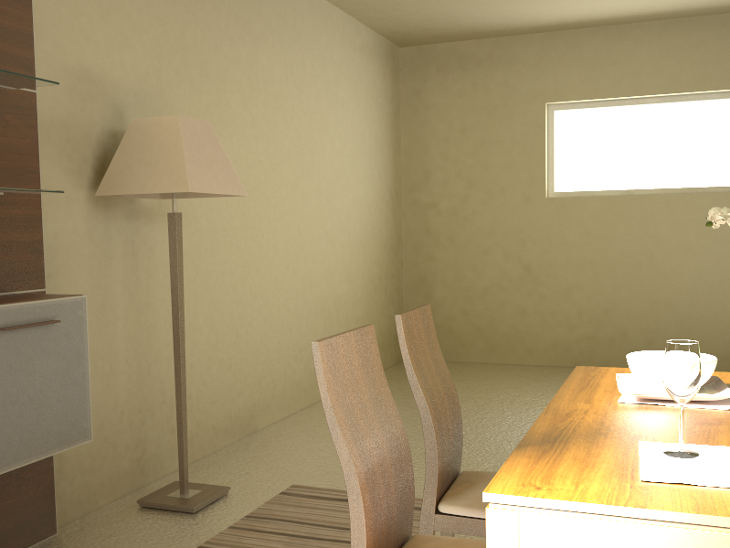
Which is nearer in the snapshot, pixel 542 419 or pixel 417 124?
pixel 542 419

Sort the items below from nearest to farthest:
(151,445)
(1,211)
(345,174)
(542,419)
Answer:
(542,419) < (1,211) < (151,445) < (345,174)

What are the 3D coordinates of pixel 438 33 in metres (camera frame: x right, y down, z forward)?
(0.65, -2.13, 7.21)

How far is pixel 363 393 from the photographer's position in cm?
195

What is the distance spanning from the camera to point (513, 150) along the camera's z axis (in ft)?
24.3

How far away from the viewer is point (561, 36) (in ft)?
23.6

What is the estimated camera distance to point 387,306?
24.4 feet

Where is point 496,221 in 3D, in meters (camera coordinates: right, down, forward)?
(1.22, -0.48, 7.49)

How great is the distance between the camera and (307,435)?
198 inches

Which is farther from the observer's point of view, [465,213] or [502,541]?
[465,213]

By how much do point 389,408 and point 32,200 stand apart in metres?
1.99

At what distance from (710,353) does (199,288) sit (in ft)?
15.0

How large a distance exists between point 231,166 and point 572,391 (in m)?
2.14

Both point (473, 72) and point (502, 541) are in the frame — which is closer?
point (502, 541)

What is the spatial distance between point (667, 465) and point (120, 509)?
2.85 metres

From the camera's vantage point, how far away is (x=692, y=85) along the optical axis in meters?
6.83

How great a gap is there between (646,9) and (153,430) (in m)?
5.05

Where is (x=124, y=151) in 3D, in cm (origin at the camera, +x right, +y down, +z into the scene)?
(-107, -55, 364)

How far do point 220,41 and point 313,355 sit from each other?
3.39 meters

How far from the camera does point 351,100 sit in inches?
260

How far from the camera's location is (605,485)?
4.81ft

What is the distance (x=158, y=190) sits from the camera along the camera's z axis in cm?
350

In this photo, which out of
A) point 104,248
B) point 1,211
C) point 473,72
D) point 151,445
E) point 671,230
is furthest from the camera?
point 473,72
